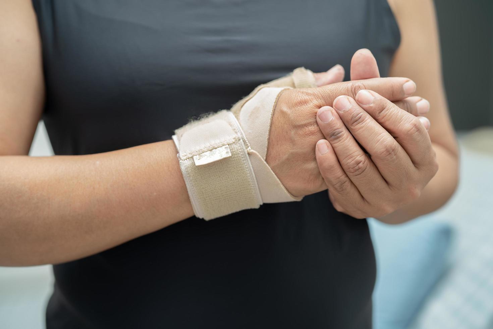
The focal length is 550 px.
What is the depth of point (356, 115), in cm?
40.5
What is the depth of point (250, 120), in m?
0.424
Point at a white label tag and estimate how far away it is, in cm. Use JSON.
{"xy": [212, 155], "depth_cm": 41.0}
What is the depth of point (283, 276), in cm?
47.0
